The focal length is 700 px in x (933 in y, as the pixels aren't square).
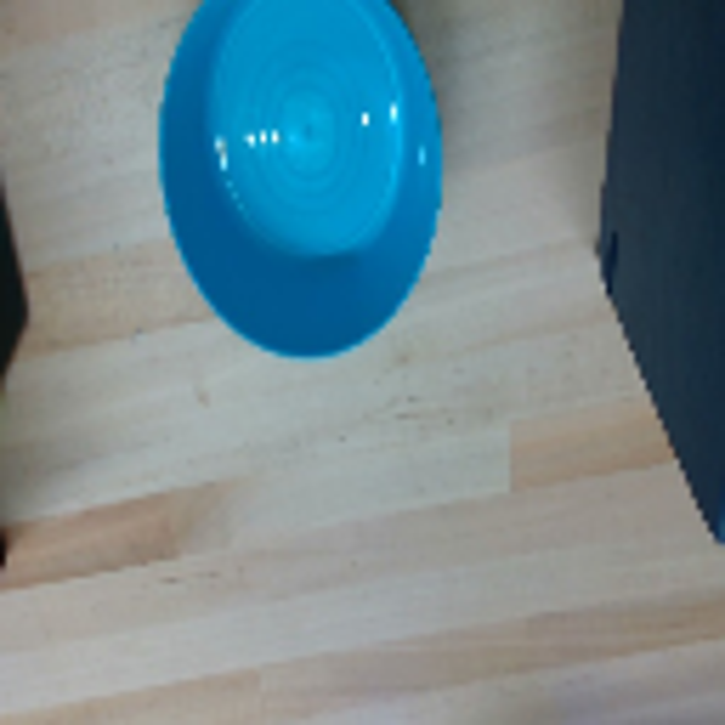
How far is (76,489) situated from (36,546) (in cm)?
3.8

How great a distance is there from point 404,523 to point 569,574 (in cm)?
9.9

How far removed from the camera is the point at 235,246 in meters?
0.335

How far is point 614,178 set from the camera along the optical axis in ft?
1.074

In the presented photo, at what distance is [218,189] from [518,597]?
244mm

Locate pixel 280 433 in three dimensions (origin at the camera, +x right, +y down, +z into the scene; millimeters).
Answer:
(-45, 29, 378)

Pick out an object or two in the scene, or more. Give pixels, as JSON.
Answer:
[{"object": "bowl", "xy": [303, 167]}]

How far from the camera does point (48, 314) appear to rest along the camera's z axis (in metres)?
0.349

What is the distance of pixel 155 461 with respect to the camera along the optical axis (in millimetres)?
380

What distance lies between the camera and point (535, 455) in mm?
383

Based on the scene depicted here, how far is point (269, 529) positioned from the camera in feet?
1.307

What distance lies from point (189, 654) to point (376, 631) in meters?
0.113

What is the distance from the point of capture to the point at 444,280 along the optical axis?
13.93 inches

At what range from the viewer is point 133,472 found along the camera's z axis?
38.2 cm

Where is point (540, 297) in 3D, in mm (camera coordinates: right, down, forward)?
(91, -24, 358)
